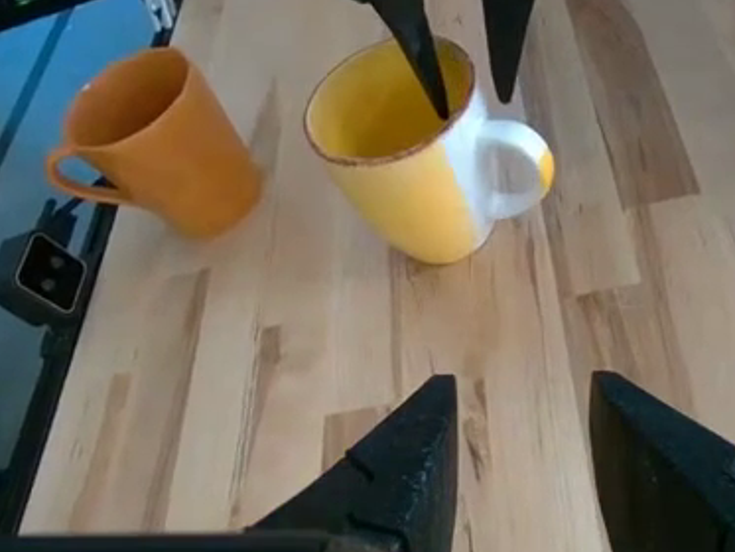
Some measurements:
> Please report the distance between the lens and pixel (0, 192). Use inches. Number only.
94.1
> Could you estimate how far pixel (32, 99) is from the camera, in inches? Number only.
106.3
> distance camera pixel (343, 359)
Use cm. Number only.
36.2
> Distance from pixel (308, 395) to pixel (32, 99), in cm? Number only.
275.7
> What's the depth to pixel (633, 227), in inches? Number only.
13.2
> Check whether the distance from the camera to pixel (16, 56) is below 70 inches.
No
